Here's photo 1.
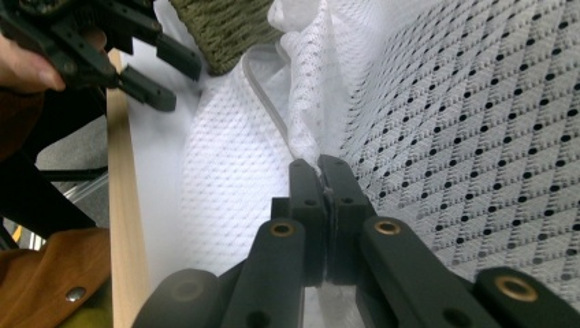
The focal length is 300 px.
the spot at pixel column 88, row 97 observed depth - 132.4cm
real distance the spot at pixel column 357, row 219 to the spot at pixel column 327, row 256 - 1.4cm
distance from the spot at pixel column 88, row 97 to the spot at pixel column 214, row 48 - 137.5cm
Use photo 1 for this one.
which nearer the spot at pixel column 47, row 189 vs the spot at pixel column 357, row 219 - the spot at pixel column 357, row 219
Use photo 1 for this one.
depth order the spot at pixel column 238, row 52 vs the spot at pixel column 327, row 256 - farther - the spot at pixel column 238, row 52
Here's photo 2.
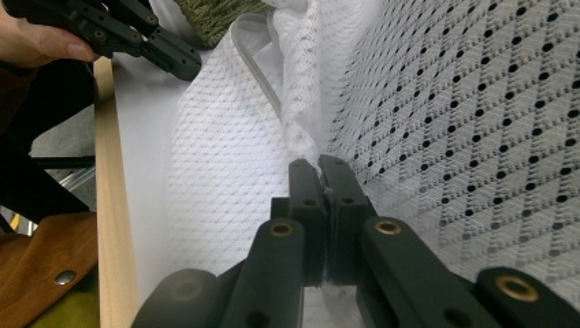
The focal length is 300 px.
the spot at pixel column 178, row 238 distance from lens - 16.8cm
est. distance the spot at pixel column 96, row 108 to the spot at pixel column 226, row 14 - 17.0cm
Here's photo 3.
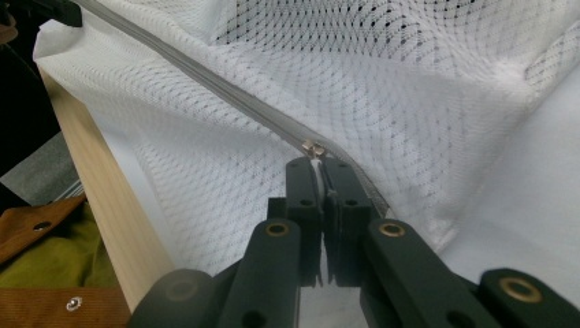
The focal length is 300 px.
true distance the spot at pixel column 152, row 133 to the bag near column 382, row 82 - 15.7cm
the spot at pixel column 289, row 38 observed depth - 18.3cm
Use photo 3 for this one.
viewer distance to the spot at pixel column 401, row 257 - 6.0cm
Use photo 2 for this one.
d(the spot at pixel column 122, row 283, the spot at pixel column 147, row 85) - 16.5cm
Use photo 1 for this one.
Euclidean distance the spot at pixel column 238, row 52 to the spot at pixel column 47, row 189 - 34.8cm
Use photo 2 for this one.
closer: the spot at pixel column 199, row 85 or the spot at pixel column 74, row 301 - the spot at pixel column 199, row 85
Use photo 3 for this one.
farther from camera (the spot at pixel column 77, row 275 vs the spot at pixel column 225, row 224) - the spot at pixel column 77, row 275
